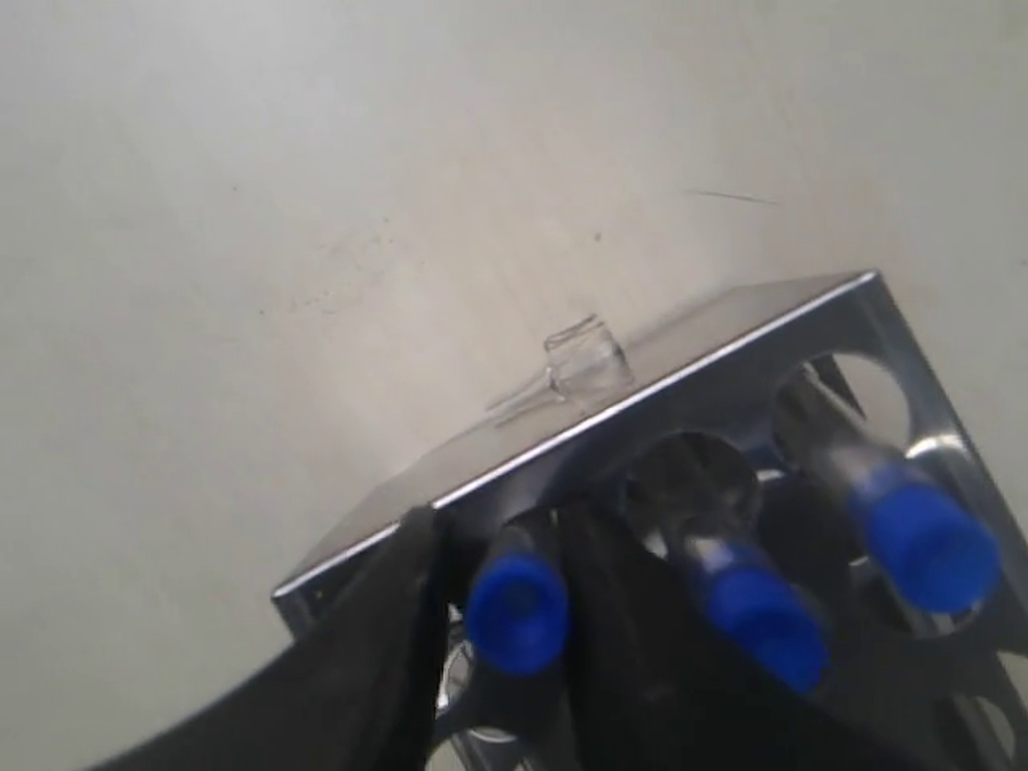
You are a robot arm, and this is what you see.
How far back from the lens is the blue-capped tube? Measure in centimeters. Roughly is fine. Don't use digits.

Ten centimetres

